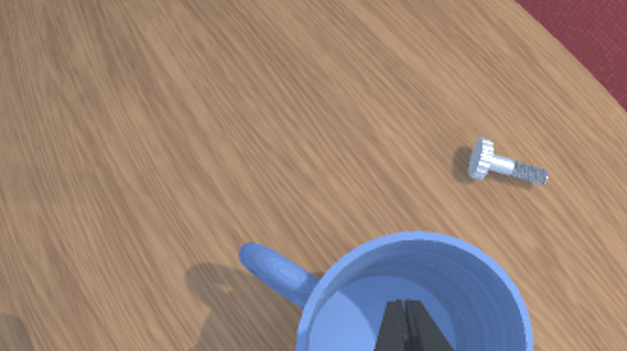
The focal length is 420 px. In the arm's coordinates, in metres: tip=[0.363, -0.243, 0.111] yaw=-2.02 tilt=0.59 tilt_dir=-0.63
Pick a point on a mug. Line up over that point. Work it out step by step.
Mug: pixel (357, 308)
Going straight down, the gripper lands at: (364, 328)
Gap right in the image ≈ -0.004 m
Gap up in the image ≈ 0.010 m
Image right, in the arm's axes = (cos(yaw), sin(yaw)) = (cos(-2.02), sin(-2.02)) = (-0.434, -0.901)
Image up, in the arm's axes = (-sin(yaw), cos(yaw)) = (0.901, -0.434)
Move = gap right × image right + gap up × image up = -0.004 × (-0.434, -0.901) + 0.010 × (0.901, -0.434) = (0.011, -0.001) m
New position = tip + move = (0.363, -0.243) + (0.011, -0.001) = (0.374, -0.244) m
Distance to move = √(0.011² + (-0.001)²) = 0.011 m
Lined up before the move (within 0.02 m)? 0.011 < 0.02, so yes
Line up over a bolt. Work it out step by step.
Bolt: pixel (489, 160)
Going straight down, the gripper lands at: (364, 328)
Gap right in the image ≈ 0.067 m
Gap up in the image ≈ 0.088 m
Image right, in the arm's axes = (cos(yaw), sin(yaw)) = (cos(-2.02), sin(-2.02)) = (-0.434, -0.901)
Image up, in the arm's axes = (-sin(yaw), cos(yaw)) = (0.901, -0.434)
Move = gap right × image right + gap up × image up = 0.067 × (-0.434, -0.901) + 0.088 × (0.901, -0.434) = (0.050, -0.099) m
New position = tip + move = (0.363, -0.243) + (0.050, -0.099) = (0.413, -0.342) m
Distance to move = √(0.050² + (-0.099)²) = 0.111 m
Lined up before the move (within 0.02 m)? 0.111 ≥ 0.02, so no
